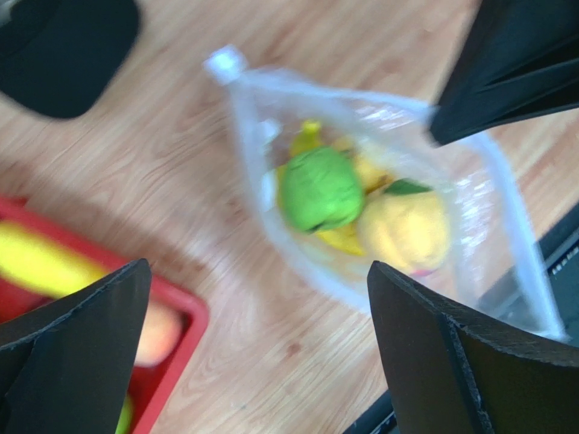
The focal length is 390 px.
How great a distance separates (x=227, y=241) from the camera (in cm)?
42.1

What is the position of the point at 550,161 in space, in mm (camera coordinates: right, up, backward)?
(294, 63, -463)

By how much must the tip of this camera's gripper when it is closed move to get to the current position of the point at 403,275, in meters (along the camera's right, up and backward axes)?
(0.048, 0.002, 0.022)

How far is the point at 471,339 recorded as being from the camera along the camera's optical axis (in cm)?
7.9

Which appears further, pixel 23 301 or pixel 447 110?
pixel 23 301

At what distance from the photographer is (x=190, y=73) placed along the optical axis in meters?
0.40

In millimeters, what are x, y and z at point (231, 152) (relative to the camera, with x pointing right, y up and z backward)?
(-63, 69, -413)

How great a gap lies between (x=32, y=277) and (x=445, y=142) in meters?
0.35

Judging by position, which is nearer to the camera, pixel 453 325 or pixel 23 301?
pixel 453 325

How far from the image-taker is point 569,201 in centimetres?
46.9

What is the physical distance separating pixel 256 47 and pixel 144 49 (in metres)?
0.12

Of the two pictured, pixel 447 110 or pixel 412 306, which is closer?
pixel 412 306

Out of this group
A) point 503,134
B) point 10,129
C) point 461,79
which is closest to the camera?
point 461,79

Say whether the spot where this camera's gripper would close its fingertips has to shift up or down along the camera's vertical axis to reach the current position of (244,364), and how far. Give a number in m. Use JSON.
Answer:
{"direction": "down", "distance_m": 0.146}

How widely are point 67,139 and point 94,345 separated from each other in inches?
14.30

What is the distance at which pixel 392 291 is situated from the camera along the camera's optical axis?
12.3 centimetres

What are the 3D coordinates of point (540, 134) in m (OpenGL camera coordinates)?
(0.281, 0.093, -0.458)

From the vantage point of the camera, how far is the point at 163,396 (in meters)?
0.35

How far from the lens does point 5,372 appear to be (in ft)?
0.20

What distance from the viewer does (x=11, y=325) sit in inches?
3.17

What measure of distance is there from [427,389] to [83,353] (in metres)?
0.08

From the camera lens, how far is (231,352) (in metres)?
0.43

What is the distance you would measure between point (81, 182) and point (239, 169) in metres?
0.17

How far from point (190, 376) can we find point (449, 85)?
38.5cm

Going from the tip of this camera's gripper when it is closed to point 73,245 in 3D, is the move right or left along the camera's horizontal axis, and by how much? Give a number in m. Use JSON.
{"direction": "left", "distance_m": 0.176}

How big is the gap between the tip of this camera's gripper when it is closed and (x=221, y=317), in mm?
300

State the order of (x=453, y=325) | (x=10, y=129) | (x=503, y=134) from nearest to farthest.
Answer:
(x=453, y=325) < (x=10, y=129) < (x=503, y=134)
